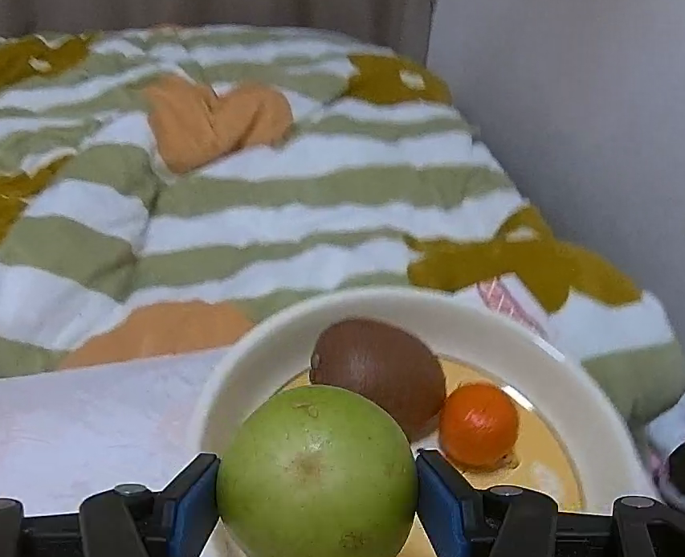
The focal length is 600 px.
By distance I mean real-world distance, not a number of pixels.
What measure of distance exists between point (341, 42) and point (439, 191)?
1.752 ft

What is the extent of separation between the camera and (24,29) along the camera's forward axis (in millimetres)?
1113

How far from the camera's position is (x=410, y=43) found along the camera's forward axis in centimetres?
128.4

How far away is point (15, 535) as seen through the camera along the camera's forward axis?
0.262 feet

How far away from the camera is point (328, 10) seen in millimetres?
1328

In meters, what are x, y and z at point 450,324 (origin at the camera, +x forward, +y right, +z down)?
(0.306, 0.055, 0.023)

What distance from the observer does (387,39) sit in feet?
4.395

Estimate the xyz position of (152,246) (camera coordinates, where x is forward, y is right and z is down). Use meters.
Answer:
(0.643, -0.210, -0.038)

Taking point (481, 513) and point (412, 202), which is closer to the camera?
point (481, 513)

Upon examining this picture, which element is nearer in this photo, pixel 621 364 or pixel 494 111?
pixel 621 364

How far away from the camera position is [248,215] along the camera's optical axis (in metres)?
0.701

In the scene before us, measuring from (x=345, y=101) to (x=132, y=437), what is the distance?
754mm

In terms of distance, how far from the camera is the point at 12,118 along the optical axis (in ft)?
2.506

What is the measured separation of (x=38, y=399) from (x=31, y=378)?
0.028 m

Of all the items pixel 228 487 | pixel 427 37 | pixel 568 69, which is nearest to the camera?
pixel 228 487

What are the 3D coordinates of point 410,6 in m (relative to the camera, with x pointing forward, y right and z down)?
(1.232, 0.154, -0.606)

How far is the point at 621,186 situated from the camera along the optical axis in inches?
31.75

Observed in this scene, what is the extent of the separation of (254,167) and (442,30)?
0.671 metres

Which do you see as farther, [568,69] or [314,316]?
[568,69]

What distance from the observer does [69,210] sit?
575 mm

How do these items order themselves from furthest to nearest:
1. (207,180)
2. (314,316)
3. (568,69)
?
(568,69) > (207,180) > (314,316)

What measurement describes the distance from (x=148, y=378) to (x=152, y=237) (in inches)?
15.42

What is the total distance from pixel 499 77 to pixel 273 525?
3.504ft
